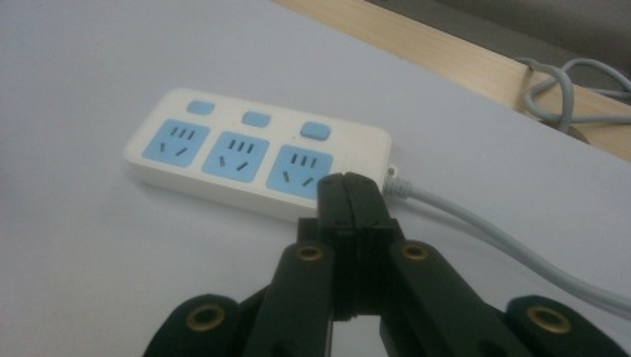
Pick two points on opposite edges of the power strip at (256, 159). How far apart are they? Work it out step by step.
Real span ≈ 7.5 cm
Edges: (246, 209), (267, 106)
Apparent span = √((267 - 246)² + (209 - 106)²) = 105 px
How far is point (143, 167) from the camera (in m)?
0.205
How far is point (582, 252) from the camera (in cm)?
20.4
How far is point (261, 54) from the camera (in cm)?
30.7
